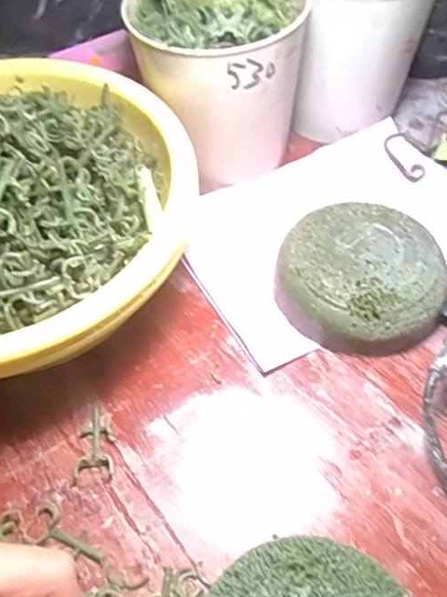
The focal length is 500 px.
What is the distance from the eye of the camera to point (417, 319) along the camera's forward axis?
0.296m

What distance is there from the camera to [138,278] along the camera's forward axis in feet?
0.818

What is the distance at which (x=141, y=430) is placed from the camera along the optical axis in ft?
0.947

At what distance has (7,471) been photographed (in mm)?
276

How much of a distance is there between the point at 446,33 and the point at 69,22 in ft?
1.026

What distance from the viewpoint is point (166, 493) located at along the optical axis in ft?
0.878

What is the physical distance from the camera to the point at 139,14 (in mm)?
330

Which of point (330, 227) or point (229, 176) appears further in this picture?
point (229, 176)

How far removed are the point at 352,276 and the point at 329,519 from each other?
0.450 feet

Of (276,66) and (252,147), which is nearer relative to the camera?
(276,66)

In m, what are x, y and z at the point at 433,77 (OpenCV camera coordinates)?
(0.194, -0.203, 0.472)

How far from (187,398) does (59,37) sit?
313 mm

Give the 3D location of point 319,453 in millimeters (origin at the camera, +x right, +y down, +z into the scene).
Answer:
(54, 86, 277)

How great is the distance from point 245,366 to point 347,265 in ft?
0.287

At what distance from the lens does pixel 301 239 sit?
0.322 meters

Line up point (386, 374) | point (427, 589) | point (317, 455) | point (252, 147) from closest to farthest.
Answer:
1. point (427, 589)
2. point (317, 455)
3. point (386, 374)
4. point (252, 147)

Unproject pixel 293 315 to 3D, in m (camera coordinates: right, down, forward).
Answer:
(0.044, 0.011, 0.312)

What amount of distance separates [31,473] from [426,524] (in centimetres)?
21.3

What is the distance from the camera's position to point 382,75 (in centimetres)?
37.7

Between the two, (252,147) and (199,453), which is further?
(252,147)

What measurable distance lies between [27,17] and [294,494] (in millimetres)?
382

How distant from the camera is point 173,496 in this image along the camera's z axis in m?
0.267

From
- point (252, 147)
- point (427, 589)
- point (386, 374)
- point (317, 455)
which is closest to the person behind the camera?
point (427, 589)
